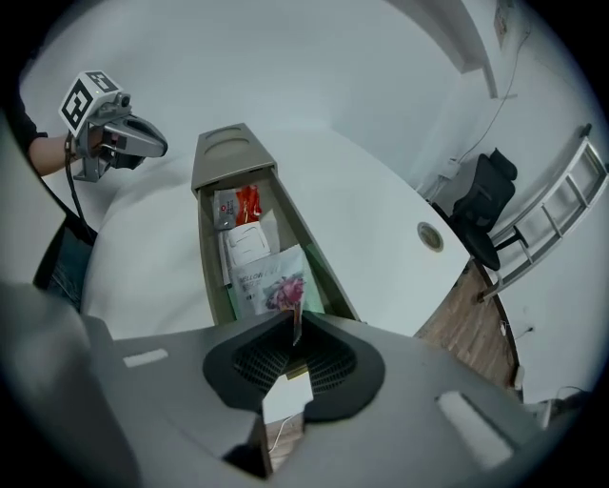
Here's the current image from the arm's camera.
Of the spot at pixel (x=402, y=271) and the spot at pixel (x=236, y=277), the one sitting further away is the spot at pixel (x=402, y=271).
In this image, the depth of the spot at pixel (x=307, y=140) is roughly 383 mm.
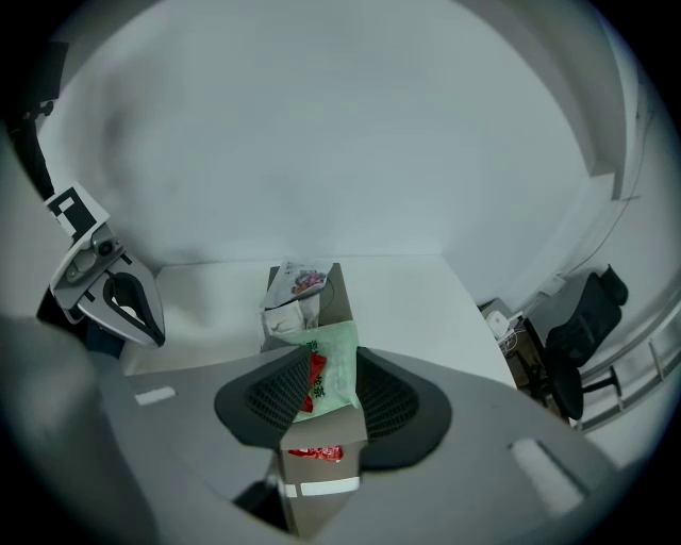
Of the spot at pixel (x=297, y=248) and the tray at (x=344, y=304), the one sitting further away is the spot at pixel (x=297, y=248).
In this image, the depth of the spot at pixel (x=430, y=193) is roughly 298 mm.
